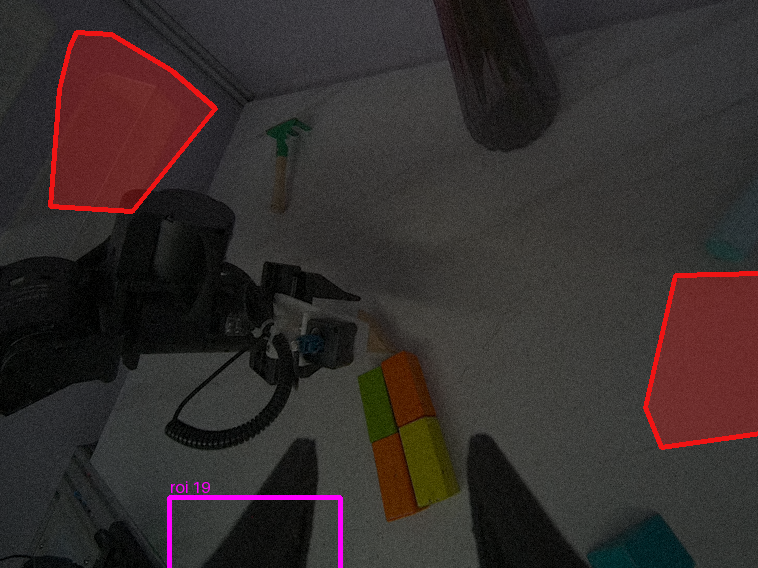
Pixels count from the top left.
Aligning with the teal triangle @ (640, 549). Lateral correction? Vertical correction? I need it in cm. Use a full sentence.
Pointing the fingers straight at the teal triangle @ (640, 549) calls for a shift of 16.4 centimeters right and 17.5 centimeters down.

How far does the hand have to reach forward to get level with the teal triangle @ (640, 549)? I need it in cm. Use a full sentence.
The forward distance from the fingertips along the gripper's pointing direction to the teal triangle @ (640, 549) is 6.4 centimeters.

